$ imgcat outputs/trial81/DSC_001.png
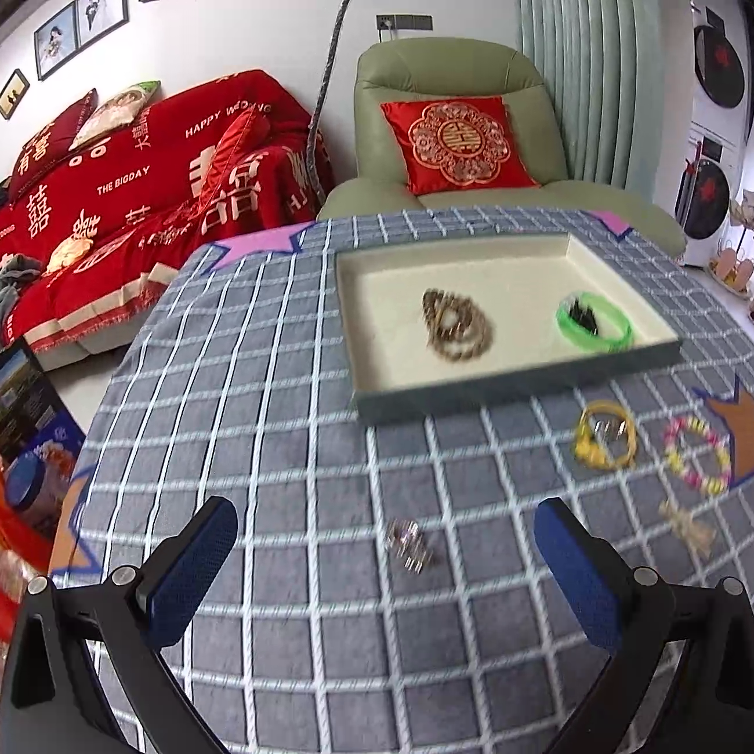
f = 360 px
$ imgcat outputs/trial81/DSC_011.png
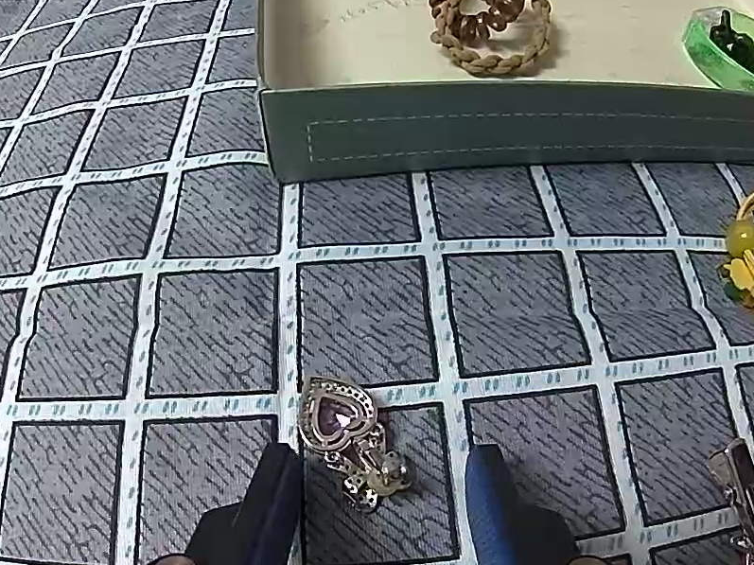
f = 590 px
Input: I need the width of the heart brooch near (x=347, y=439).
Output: 0.7 inches
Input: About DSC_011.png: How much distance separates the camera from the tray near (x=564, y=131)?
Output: 6.7 inches
